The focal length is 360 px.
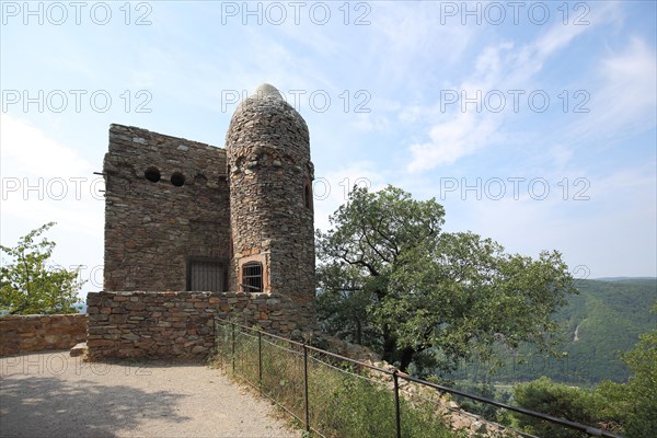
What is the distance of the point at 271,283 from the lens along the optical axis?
36.8ft

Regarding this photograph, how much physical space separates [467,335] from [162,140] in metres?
12.3

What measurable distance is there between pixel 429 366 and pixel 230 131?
11948 mm

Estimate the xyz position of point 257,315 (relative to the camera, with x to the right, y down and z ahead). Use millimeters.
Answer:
(-1905, 2614, 9773)

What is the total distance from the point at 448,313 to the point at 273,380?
6942 mm

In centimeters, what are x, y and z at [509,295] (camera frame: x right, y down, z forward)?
(576, 242, 1152)

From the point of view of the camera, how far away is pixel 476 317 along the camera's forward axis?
1074 cm

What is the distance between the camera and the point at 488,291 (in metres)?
11.4

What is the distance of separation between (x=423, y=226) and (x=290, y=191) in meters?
6.15

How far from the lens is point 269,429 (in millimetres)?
4758

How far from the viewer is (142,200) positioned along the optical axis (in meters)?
12.5

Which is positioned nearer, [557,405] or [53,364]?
[53,364]

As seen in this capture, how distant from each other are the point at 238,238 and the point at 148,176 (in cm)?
400

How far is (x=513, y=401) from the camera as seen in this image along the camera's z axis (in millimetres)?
17938

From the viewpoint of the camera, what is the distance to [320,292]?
50.5 feet

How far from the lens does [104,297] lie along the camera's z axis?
823cm

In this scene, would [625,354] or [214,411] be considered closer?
[214,411]

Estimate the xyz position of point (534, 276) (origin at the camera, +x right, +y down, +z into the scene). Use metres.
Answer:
(6.71, 1.87, 11.77)

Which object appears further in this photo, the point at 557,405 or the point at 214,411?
the point at 557,405

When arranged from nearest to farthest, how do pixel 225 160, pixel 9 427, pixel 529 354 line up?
pixel 9 427 → pixel 529 354 → pixel 225 160

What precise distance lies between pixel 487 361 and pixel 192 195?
11.2 m

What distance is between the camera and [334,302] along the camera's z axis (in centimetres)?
1487

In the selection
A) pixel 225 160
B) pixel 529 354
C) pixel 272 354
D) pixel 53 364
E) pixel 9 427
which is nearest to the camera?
pixel 9 427
